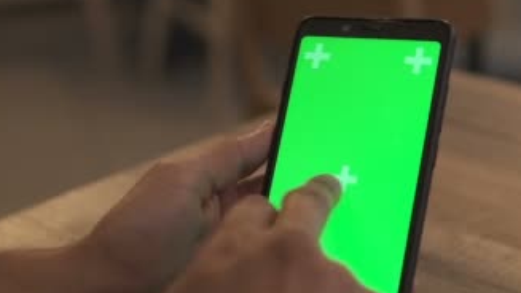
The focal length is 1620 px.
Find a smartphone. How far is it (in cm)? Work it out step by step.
Location: (367, 136)
Edges: (364, 21), (370, 289)
Span in the image = √((370 − 364)² + (289 − 21)²) = 268 px
Real span ≈ 13.0 cm
Distance = focal length × real span / span in the image = 1620 × 13.0 / 268 = 78.6 cm
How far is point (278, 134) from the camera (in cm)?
80.1
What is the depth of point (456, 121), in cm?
103.9
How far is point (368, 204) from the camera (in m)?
0.77
